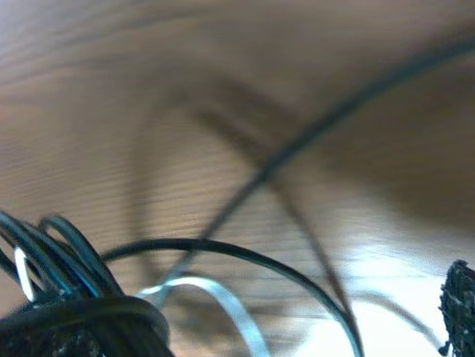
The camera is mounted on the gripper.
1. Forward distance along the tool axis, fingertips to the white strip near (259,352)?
1.9 in.
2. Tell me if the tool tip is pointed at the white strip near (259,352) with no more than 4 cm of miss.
No.
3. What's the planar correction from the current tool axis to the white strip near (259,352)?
Left by 0.1 in; down by 3.0 in.
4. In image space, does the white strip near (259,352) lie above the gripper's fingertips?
No.
